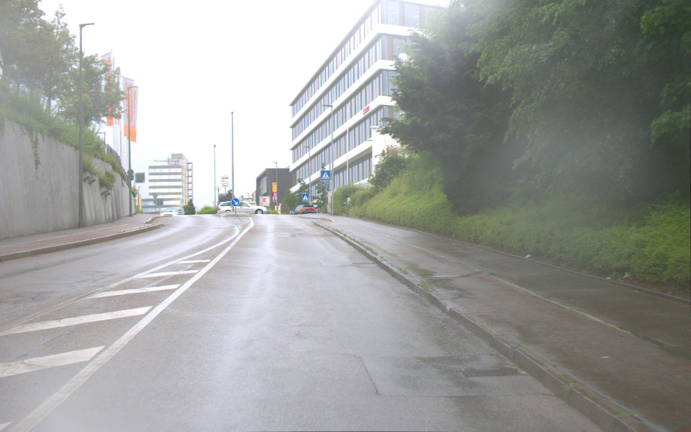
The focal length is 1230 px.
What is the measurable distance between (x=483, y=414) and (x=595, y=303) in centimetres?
716

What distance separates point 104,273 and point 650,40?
1076 cm

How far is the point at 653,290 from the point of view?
1661 centimetres

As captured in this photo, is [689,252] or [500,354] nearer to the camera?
[500,354]

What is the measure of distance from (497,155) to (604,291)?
2082 centimetres

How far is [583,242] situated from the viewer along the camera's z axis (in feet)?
71.5

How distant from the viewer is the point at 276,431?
8005mm

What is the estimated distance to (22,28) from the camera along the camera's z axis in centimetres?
4427

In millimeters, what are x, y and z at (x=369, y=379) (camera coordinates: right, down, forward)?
(224, 1395, 10328)

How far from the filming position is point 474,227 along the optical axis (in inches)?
1370

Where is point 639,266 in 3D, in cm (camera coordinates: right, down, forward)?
(440, 80, 1831)

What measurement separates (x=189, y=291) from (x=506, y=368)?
343 inches

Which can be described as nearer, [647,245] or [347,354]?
[347,354]

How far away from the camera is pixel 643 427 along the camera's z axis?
24.5 feet

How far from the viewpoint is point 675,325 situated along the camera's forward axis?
1299 centimetres

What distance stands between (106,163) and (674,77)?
38.5 meters

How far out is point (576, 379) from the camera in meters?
9.70

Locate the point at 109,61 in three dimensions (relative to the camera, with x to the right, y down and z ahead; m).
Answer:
(-13.02, -8.33, 68.87)

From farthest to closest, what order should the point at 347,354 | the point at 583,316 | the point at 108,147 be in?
the point at 108,147 → the point at 583,316 → the point at 347,354

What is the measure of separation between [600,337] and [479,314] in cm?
292

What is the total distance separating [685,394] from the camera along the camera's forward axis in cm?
868

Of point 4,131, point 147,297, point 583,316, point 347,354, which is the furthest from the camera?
point 4,131

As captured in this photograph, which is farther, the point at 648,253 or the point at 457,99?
the point at 457,99
